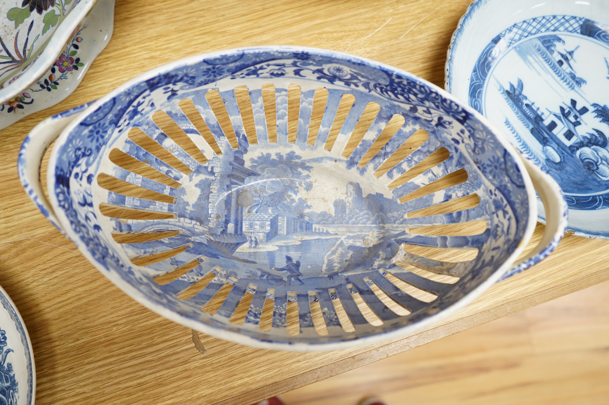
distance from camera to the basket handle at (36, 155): 21.3 centimetres.
